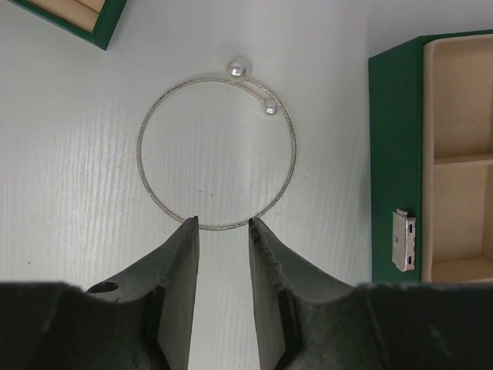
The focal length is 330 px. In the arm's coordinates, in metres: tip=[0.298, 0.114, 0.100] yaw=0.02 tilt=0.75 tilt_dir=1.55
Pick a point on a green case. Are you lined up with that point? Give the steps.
Green case: pixel (99, 36)
Going straight down, the gripper lands at: (219, 191)
Offset right in the image ≈ -0.074 m
Offset up in the image ≈ 0.101 m
Image right, in the arm's axes = (cos(yaw), sin(yaw)) = (cos(0.02), sin(0.02)) = (1.000, 0.020)
Image up, in the arm's axes = (-sin(yaw), cos(yaw)) = (-0.020, 1.000)
Move = offset right × image right + offset up × image up = -0.074 × (1.000, 0.020) + 0.101 × (-0.020, 1.000) = (-0.076, 0.100) m
Target = tip + move = (0.298, 0.114) + (-0.076, 0.100) = (0.222, 0.214) m
Length of the move = √((-0.076)² + 0.100²) = 0.126 m
Lined up (within 0.02 m)? 0.126 ≥ 0.02, so no
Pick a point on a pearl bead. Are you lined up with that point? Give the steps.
Pearl bead: pixel (269, 104)
Going straight down, the gripper lands at: (219, 191)
Offset right in the image ≈ 0.035 m
Offset up in the image ≈ 0.061 m
Image right, in the arm's axes = (cos(yaw), sin(yaw)) = (cos(0.02), sin(0.02)) = (1.000, 0.020)
Image up, in the arm's axes = (-sin(yaw), cos(yaw)) = (-0.020, 1.000)
Move = offset right × image right + offset up × image up = 0.035 × (1.000, 0.020) + 0.061 × (-0.020, 1.000) = (0.034, 0.062) m
Target = tip + move = (0.298, 0.114) + (0.034, 0.062) = (0.332, 0.176) m
Length of the move = √(0.034² + 0.062²) = 0.071 m
Lined up (within 0.02 m)? 0.071 ≥ 0.02, so no
